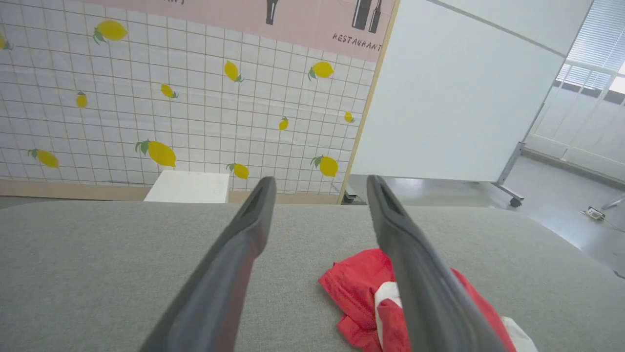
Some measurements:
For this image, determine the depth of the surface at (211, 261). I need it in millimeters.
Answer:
about 67 mm
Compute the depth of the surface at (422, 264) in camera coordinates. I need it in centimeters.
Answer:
about 6.6 cm
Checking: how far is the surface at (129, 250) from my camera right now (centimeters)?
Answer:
about 27.1 cm
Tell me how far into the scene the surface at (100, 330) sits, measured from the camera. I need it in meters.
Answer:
about 0.191 m
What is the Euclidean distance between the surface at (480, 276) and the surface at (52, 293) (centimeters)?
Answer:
about 50.9 cm
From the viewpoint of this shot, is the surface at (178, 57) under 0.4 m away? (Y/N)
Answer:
N
